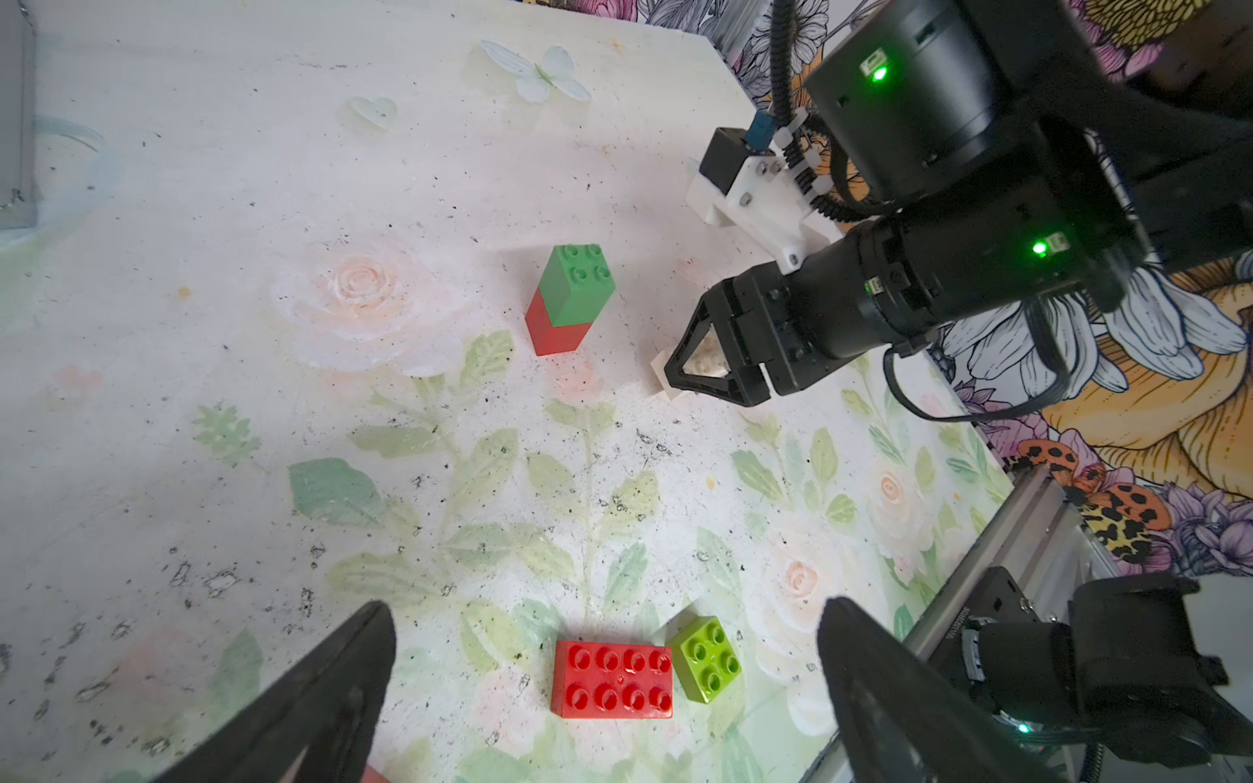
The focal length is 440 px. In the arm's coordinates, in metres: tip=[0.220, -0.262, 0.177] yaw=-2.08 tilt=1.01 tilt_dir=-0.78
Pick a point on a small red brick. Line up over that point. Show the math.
Small red brick: at (611, 680)
Going straight down, the gripper lands at: (488, 626)
Error right in the image ≈ 0.064 m
Error up in the image ≈ -0.024 m
Image right, in the arm's axes = (cos(yaw), sin(yaw)) = (cos(-2.08), sin(-2.08)) = (-0.487, -0.873)
Image up, in the arm's axes = (-sin(yaw), cos(yaw)) = (0.873, -0.487)
Move = error right × image right + error up × image up = 0.064 × (-0.487, -0.873) + (-0.024) × (0.873, -0.487) = (-0.052, -0.044) m
Target = tip + move = (0.220, -0.262) + (-0.052, -0.044) = (0.168, -0.306) m
Length of the move = √((-0.052)² + (-0.044)²) = 0.068 m
Already lined up (within 0.02 m)? 0.068 ≥ 0.02, so no
